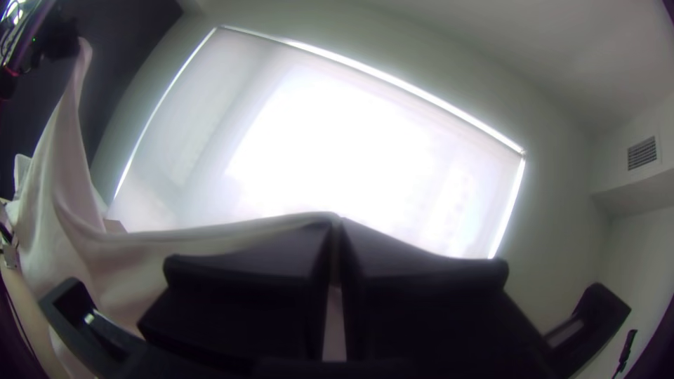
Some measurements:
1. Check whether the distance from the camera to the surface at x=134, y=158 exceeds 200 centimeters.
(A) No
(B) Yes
(A)
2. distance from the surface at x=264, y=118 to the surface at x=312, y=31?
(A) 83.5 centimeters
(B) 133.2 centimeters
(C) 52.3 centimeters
(C)
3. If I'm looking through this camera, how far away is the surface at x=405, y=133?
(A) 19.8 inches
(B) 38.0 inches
(B)
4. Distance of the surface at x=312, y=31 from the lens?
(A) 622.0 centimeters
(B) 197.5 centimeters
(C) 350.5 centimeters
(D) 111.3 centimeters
(D)
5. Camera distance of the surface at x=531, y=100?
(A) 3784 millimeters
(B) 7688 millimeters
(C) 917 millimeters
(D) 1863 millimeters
(C)
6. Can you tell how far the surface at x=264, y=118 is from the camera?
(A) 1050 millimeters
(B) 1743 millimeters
(A)
